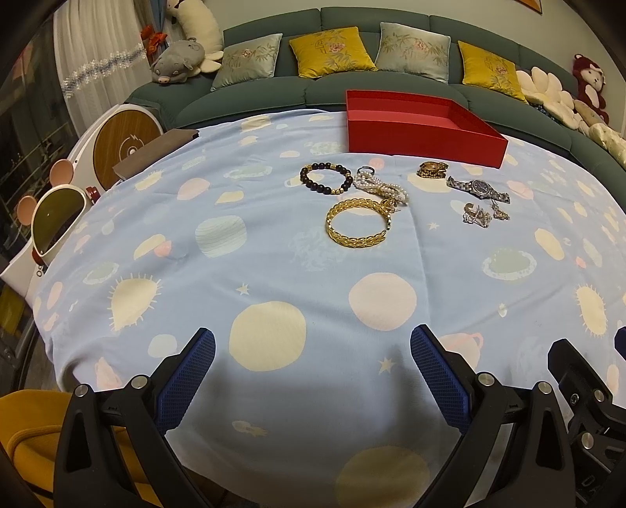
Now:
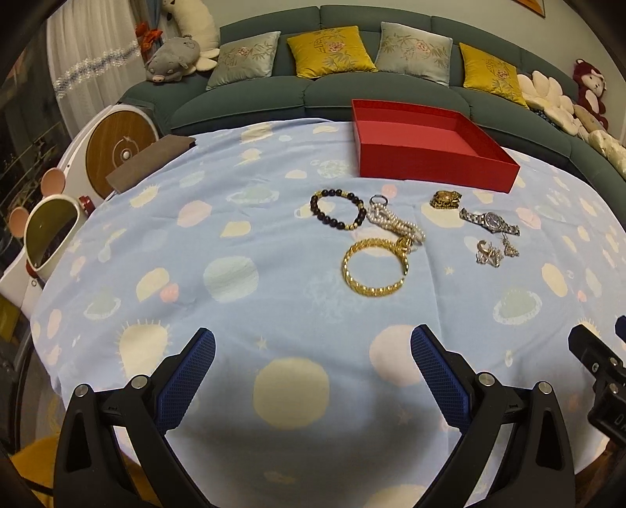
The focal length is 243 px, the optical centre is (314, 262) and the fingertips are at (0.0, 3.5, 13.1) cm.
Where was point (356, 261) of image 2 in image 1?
[339, 218]
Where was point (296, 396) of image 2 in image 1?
[272, 337]
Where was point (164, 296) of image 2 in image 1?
[158, 251]
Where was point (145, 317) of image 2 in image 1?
[138, 272]
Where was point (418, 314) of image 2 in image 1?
[401, 264]
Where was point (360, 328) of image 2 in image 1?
[341, 274]
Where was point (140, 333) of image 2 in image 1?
[132, 287]
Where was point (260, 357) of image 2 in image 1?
[241, 301]
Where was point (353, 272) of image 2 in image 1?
[336, 227]
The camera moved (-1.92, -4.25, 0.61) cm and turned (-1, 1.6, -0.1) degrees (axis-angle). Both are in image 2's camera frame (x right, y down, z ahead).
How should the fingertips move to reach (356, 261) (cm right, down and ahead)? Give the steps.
Same point in image 1: (339, 218)
Lens distortion: small
Without the rotation = (339, 218) rotated by (1, -1.6, 0.1) degrees = (332, 214)
Shift in y = 214 - 261 = -47 px
Pixels from centre = 214 - 262 = -48 px
Depth = (focal length · move down - pixels from centre · move ahead) / shift = (243 · (-4.25) - (-48) · 0.61) / (-47) = (-1032.75 - (-29.28)) / (-47) = -1003.47 / (-47) = 21.4 cm
Right of the camera = (x - centre x) · depth / focal length = (356 - 314) · 21.4 / 243 = 3.7 cm
Down from the camera = (y - centre y) · depth / focal length = (261 - 262) · 21.4 / 243 = -0.1 cm
From the fingertips = (right, down, depth) - fingertips = (3.7, -0.1, 21.4) - (0.0, 3.5, 13.1) = (3.7, -3.6, 8.3) cm
Between the fingers? no
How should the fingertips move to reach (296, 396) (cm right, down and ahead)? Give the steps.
Same point in image 1: (272, 337)
Lens distortion: too large to triangulate
Estimated depth ≈ 14.3 cm
Right of the camera ≈ -1.2 cm
Down from the camera ≈ 8.9 cm
From the fingertips = (right, down, depth) - fingertips = (-1.2, 8.9, 14.3) - (0.0, 3.5, 13.1) = (-1.2, 5.4, 1.2) cm
Between the fingers? no
